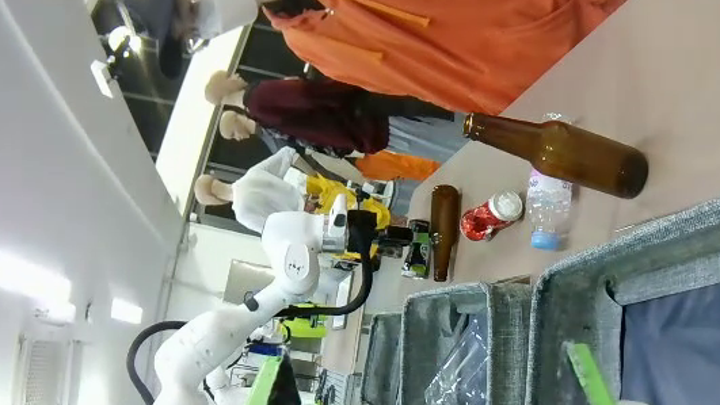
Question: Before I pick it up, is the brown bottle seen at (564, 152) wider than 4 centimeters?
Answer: Yep

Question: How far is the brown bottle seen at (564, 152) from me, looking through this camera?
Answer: 43.0 centimeters

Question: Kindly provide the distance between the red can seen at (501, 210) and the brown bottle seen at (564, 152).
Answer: 26.6 centimeters

